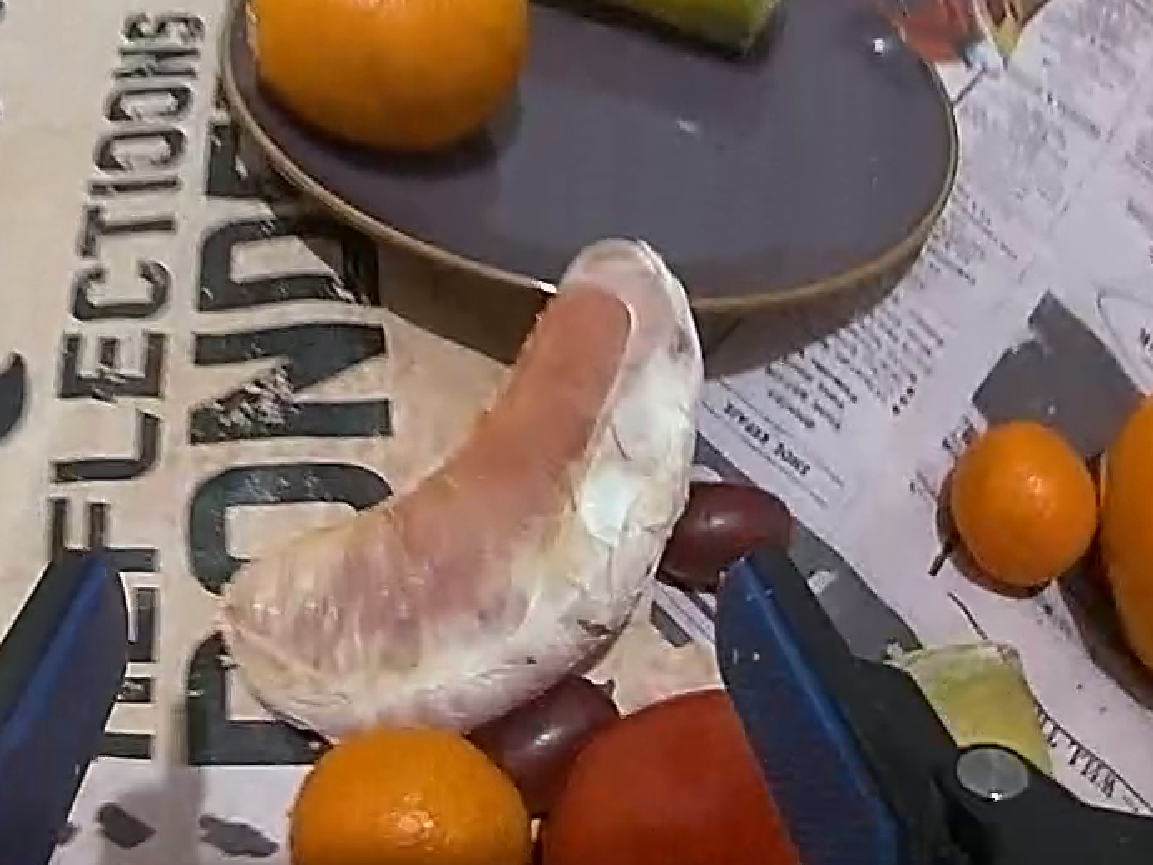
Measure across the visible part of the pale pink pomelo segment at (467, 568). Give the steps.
Actual size ≈ 9.3 cm
Opposite edges: (301, 724), (700, 351)
Size in pixels = sqrt((700 - 301)^2 + (724 - 351)^2) = 546 px
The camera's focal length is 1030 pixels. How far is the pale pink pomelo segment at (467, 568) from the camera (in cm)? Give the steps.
Depth = focal length * actual size / size in pixels = 1030 * 9.3 / 546 = 17.5 cm
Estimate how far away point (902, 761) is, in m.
0.07
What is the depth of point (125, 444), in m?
0.20
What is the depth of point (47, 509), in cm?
19.2
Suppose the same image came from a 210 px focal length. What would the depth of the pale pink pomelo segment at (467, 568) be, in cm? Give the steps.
Depth = focal length * actual size / size in pixels = 210 * 9.3 / 546 = 3.6 cm
